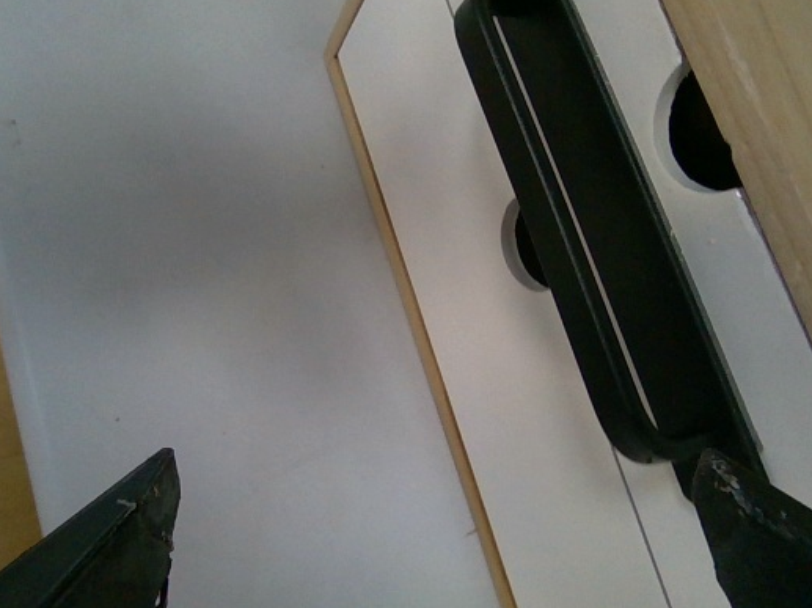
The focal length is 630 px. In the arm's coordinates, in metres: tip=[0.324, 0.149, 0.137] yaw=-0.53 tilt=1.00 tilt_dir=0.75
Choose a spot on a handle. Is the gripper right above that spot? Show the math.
Handle: pixel (578, 241)
Spot straight below the gripper: (195, 545)
Gap right in the image ≈ 0.071 m
Gap up in the image ≈ 0.077 m
Image right, in the arm's axes = (cos(yaw), sin(yaw)) = (cos(-0.53), sin(-0.53)) = (0.863, -0.506)
Image up, in the arm's axes = (-sin(yaw), cos(yaw)) = (0.506, 0.863)
Move = gap right × image right + gap up × image up = 0.071 × (0.863, -0.506) + 0.077 × (0.506, 0.863) = (0.100, 0.031) m
Target = tip + move = (0.324, 0.149) + (0.100, 0.031) = (0.424, 0.180) m
Length of the move = √(0.100² + 0.031²) = 0.105 m
Lined up (within 0.02 m)? 0.105 ≥ 0.02, so no
